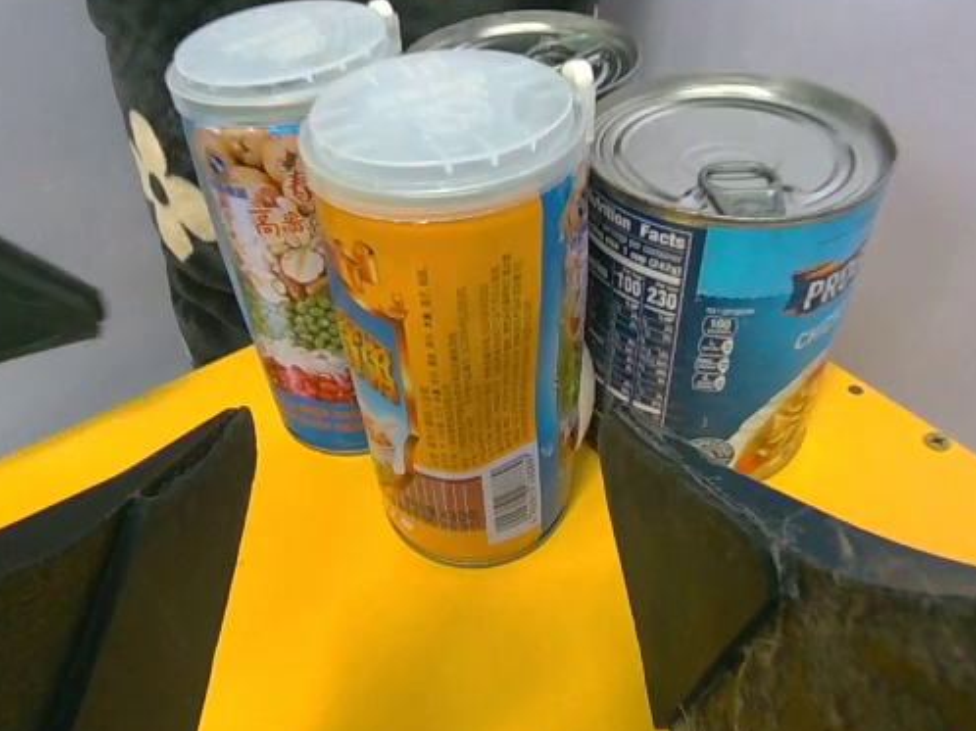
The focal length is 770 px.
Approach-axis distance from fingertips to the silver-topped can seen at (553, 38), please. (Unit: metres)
around 0.186 m
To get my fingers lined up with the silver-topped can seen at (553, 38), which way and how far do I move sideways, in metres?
0.045 m right
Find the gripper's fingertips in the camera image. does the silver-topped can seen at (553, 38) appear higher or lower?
higher
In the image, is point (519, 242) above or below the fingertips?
above
